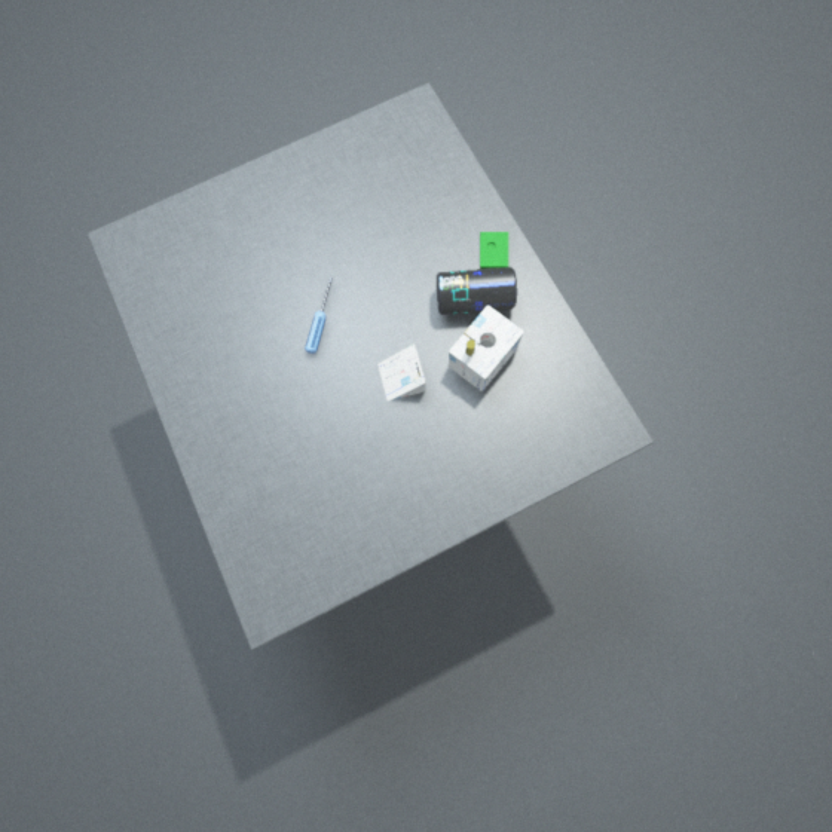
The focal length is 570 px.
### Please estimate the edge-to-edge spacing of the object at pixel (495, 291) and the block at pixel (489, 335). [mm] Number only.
9

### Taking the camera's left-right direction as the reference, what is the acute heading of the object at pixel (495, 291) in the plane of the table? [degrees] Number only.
4

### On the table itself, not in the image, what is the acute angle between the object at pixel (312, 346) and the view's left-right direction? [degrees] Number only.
77

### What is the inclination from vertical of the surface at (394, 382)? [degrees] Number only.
54

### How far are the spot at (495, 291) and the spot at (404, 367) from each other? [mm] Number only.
180

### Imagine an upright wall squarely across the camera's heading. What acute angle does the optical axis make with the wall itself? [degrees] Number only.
15

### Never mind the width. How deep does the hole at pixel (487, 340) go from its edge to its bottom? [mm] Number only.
33

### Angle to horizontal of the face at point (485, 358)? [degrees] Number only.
0

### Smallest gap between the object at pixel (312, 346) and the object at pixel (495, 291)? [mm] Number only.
172

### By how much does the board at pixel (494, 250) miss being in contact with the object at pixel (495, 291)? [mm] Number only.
24

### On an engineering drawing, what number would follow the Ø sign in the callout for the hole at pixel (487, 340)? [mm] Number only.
26

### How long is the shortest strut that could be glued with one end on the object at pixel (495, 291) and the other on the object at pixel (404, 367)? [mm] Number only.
70

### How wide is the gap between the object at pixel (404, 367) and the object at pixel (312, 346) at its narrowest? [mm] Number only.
99

